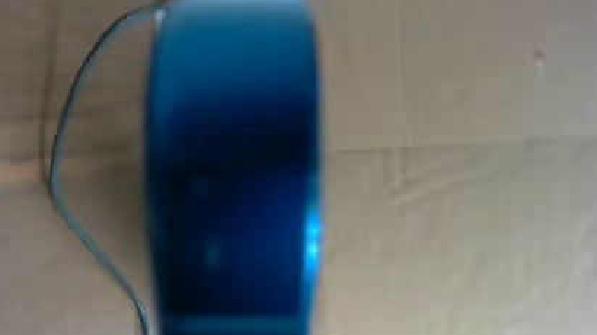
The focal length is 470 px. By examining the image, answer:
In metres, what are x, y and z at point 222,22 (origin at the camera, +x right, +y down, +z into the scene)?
(-0.010, -0.019, 0.061)

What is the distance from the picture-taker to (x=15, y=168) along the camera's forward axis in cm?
28.3

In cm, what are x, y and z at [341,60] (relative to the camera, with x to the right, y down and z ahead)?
(7.1, -18.5, 84.5)

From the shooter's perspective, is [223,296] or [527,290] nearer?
[223,296]

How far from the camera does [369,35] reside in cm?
82.1

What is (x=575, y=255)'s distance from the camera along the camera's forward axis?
76.1cm

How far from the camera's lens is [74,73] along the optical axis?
33.9 centimetres

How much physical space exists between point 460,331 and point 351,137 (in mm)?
390

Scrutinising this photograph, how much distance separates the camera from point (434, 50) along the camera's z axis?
0.786 m

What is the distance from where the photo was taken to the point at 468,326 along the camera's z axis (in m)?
0.842

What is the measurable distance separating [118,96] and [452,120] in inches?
22.36

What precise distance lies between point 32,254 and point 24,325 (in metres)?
0.046

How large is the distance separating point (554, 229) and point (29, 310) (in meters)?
0.741

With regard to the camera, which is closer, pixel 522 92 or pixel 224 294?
pixel 224 294

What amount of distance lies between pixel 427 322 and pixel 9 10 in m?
0.812

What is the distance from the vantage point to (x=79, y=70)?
343 millimetres

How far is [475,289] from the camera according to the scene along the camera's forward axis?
826mm

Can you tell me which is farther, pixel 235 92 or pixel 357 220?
pixel 357 220

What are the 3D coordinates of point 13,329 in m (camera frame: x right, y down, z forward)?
(-0.179, 0.102, 0.274)

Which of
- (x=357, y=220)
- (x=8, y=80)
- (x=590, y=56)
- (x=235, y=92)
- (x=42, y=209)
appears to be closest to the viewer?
(x=235, y=92)

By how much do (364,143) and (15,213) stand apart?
64.8 centimetres

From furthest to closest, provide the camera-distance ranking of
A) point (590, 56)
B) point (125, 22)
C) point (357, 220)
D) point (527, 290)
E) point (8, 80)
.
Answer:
point (357, 220) > point (527, 290) > point (590, 56) > point (125, 22) > point (8, 80)

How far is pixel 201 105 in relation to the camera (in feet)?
0.178
